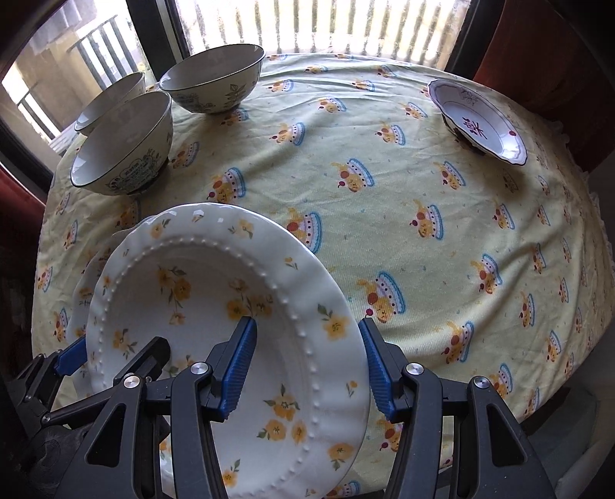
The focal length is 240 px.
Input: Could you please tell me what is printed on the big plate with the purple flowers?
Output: The flowers are yellow-orange, not purple.
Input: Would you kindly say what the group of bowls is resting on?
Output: The bowls are resting on the patterned tablecloth.
Input: How far apart are the point at (363, 199) and the point at (255, 180) in real space, point to point? No need to be exact.
Output: 10 cm
Input: The round table at (384, 192) is how far from the camera? No need to be exact.
Output: 20 cm
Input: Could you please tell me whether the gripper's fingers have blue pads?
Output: Yes, there are blue pads on the gripper's black fingers.
